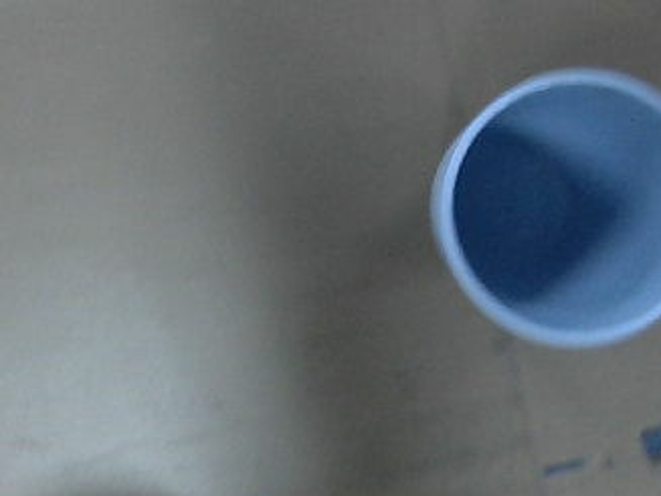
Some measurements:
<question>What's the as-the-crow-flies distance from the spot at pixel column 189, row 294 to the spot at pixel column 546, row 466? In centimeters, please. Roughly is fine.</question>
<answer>Around 16 cm.</answer>
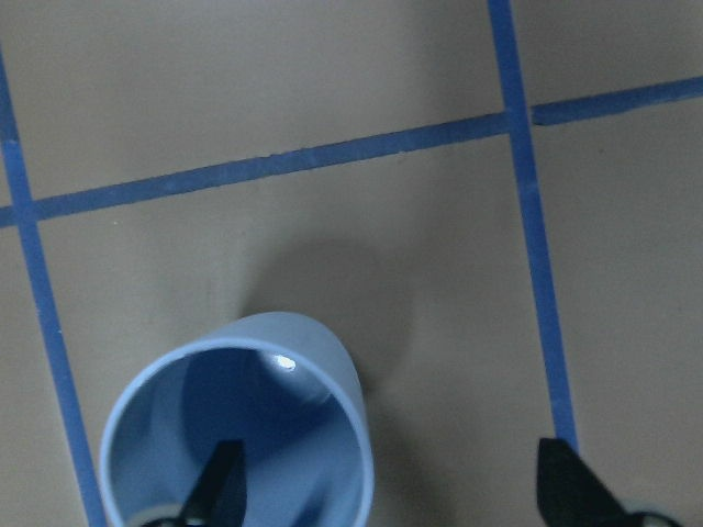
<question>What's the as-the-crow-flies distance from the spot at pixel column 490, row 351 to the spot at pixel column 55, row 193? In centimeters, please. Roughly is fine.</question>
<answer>Around 22 cm.</answer>
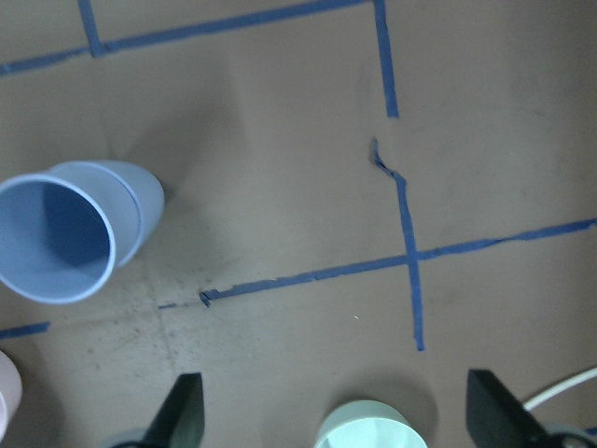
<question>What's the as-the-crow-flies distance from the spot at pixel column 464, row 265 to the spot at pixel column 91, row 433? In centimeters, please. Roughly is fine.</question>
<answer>Around 42 cm.</answer>
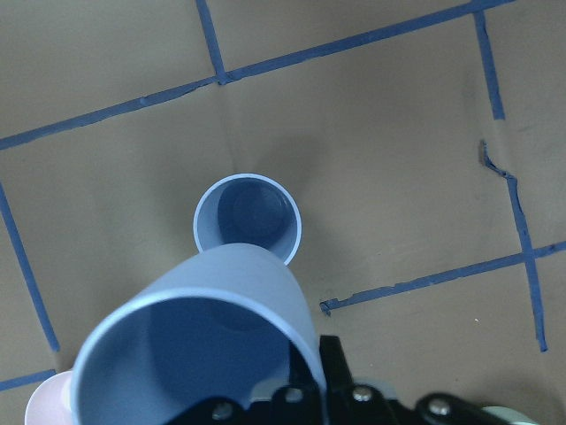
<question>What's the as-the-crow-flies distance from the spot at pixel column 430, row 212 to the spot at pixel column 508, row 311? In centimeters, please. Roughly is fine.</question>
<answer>Around 13 cm.</answer>
